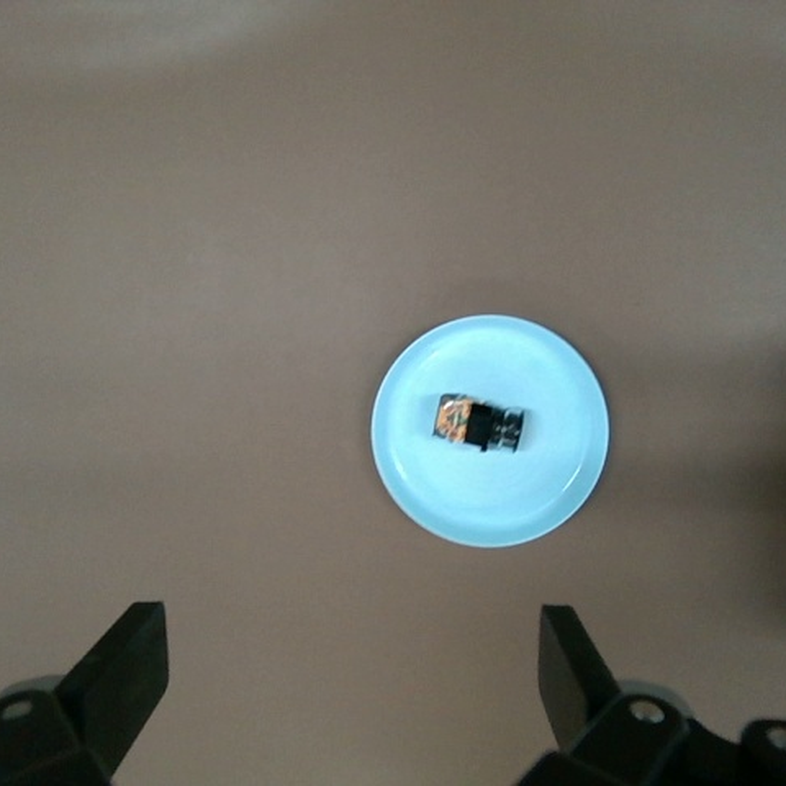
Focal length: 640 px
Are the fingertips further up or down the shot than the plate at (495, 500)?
down
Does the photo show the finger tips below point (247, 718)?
no
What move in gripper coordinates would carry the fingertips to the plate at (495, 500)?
94 millimeters right / 52 millimeters down / 357 millimeters forward
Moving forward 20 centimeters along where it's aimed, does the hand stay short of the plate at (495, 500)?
yes
